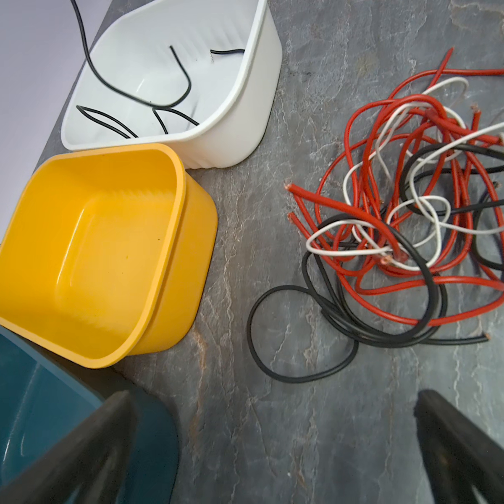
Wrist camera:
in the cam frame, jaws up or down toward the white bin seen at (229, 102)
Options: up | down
up
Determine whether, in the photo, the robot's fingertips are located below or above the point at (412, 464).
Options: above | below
above
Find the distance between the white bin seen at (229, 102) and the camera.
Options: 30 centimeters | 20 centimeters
20 centimeters
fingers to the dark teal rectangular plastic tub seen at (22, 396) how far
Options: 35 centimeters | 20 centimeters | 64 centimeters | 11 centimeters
35 centimeters
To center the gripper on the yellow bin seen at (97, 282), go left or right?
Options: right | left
left
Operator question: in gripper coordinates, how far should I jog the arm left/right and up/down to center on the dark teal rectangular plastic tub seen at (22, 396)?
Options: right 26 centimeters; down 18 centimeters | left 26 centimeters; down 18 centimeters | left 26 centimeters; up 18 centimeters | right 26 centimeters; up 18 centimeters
left 26 centimeters; down 18 centimeters
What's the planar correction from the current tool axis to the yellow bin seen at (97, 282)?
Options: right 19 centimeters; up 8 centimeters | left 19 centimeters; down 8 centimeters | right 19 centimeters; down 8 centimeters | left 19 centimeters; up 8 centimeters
left 19 centimeters; down 8 centimeters
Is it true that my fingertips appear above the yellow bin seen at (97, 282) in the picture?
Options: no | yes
no
